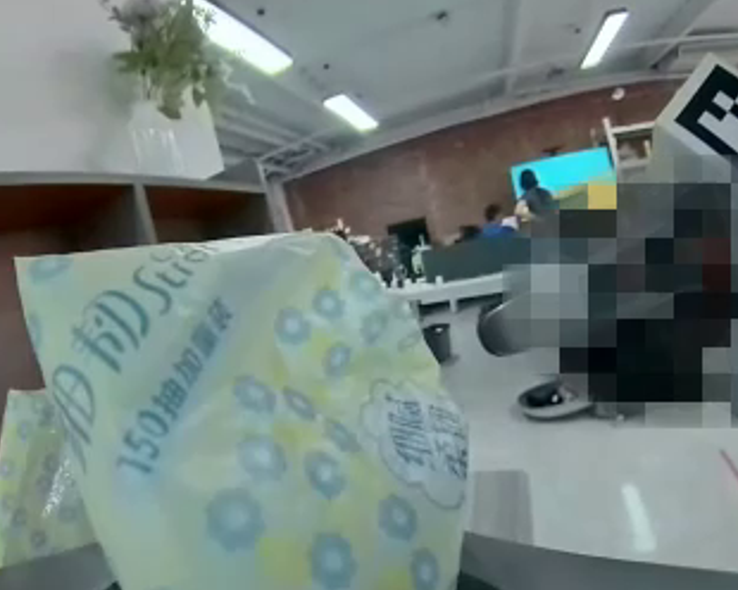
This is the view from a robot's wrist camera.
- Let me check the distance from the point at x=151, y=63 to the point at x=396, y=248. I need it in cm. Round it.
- 259 centimeters
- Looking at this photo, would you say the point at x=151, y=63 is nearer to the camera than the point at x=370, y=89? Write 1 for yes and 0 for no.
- 1
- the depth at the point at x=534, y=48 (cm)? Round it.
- 327 centimeters
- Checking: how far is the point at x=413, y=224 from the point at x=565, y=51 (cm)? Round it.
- 268 centimeters
